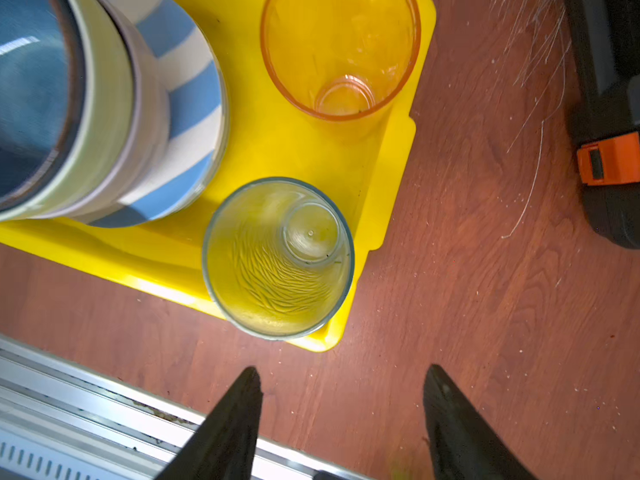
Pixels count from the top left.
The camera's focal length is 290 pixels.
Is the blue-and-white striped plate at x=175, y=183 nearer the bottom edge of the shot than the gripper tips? nope
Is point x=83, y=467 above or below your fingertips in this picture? below
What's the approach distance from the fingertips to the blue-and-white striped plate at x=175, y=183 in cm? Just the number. 18.3
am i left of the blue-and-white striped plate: nope
